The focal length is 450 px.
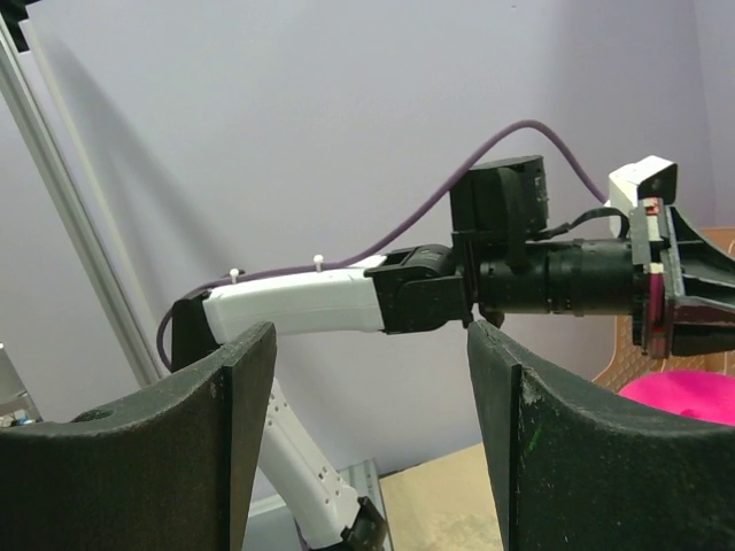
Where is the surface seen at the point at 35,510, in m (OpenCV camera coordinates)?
(-0.038, 0.025, 0.049)

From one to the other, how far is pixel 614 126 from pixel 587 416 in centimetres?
84.2

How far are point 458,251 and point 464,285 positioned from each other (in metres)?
0.027

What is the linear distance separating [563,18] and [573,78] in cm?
9.4

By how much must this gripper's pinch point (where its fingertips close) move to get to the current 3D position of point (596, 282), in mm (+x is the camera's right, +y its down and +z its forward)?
(155, -15, 161)

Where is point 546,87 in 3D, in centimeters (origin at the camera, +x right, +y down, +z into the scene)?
(28.5, -32.3, 74.5)

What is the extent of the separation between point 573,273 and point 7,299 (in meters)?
0.913

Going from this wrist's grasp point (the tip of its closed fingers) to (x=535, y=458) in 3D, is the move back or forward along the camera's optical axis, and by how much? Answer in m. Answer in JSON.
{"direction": "back", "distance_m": 0.062}

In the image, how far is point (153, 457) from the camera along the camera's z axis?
0.068 m

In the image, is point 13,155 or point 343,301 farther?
point 13,155

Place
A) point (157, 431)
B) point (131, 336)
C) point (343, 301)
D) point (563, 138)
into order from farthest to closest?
point (563, 138), point (131, 336), point (343, 301), point (157, 431)

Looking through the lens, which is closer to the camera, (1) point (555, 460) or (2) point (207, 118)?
(1) point (555, 460)

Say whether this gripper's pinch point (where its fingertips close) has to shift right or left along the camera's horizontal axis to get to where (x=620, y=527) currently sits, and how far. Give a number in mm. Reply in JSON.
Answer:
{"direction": "right", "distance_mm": 36}

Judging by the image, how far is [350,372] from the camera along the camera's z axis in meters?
0.812

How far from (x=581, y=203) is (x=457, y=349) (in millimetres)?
339

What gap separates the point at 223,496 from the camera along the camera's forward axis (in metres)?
0.098

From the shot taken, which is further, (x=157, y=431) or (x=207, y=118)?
(x=207, y=118)

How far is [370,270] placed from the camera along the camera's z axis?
37.4 cm

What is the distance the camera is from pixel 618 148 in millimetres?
774

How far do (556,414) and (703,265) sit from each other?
0.289 metres

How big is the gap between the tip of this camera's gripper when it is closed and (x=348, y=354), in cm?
66.7

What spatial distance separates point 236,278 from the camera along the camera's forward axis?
455 millimetres

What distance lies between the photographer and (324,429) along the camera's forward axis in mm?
831

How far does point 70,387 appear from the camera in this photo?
32.32 inches

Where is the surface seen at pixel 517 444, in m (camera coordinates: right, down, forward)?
(0.031, 0.036, 0.099)

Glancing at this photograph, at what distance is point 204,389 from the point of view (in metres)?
0.090

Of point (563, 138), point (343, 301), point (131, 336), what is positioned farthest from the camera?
point (563, 138)
